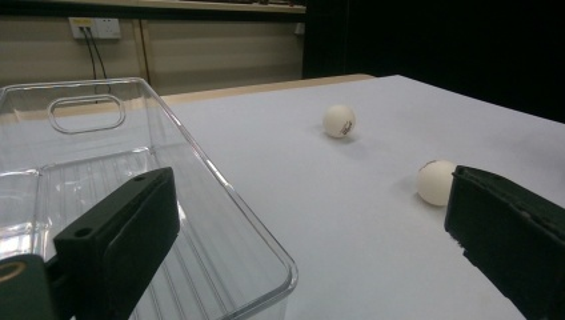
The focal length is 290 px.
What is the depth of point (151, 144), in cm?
29.9
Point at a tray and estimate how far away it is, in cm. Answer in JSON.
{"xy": [91, 132], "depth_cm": 26.9}
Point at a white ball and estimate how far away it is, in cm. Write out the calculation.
Position in the image: (340, 115)
Endpoints: (323, 121), (355, 121)
Size in the image = 355 − 323 = 32 px
True size ≈ 3.7 cm
Distance = focal length × true size / size in the image = 290 × 3.7 / 32 = 33.5 cm
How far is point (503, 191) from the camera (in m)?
0.07
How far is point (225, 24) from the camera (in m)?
1.52
